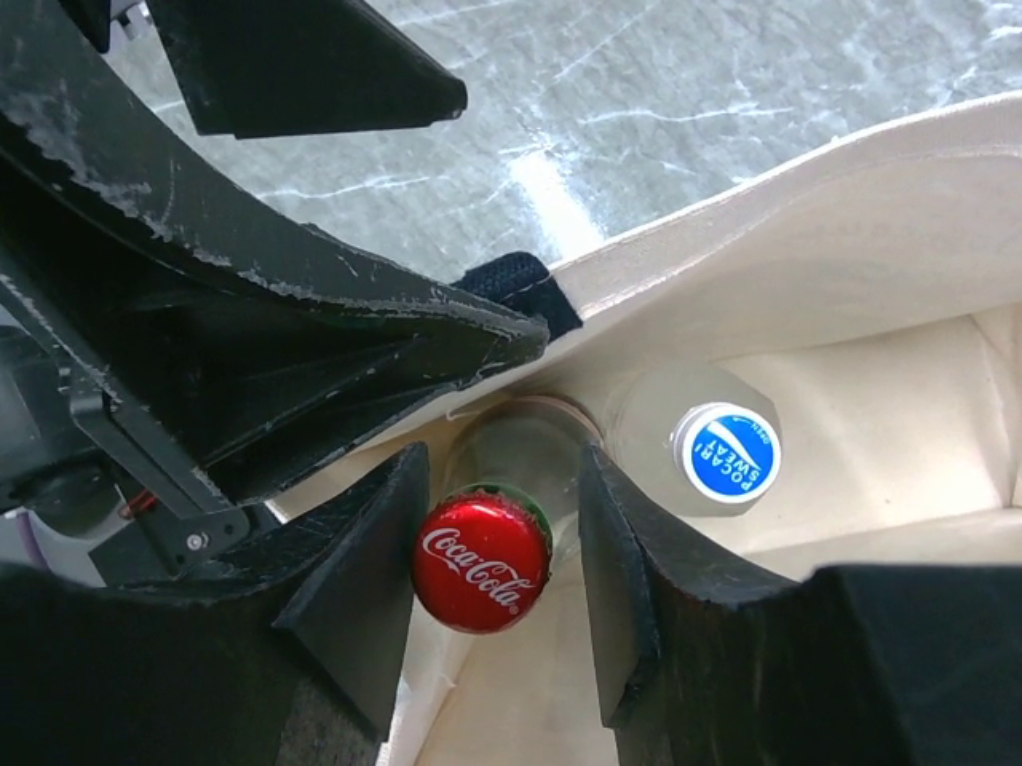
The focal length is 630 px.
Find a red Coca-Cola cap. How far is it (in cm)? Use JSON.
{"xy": [481, 565], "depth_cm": 11.9}
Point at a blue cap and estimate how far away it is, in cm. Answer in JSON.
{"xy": [725, 442], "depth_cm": 18.9}
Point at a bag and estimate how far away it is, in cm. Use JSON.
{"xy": [850, 280], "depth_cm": 25.6}
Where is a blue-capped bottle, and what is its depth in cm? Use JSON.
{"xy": [693, 434], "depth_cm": 19.1}
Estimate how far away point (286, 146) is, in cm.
42.2
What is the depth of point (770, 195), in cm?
14.9
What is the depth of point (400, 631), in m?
0.12
